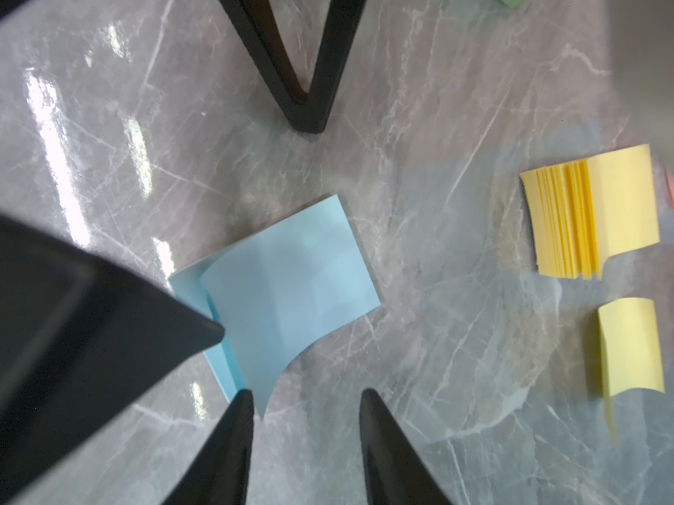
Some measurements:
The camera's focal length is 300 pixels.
**Question:** Which side of the creased yellow page at pixel <632, 368> is the midpoint between the creased yellow page at pixel <632, 368> and the blue page at pixel <288, 285>, right or left?
**Answer:** Left.

**Question:** If this photo were rotated 90 degrees clockwise, would the creased yellow page at pixel <632, 368> end up nearer the bottom or top?
**Answer:** Bottom.

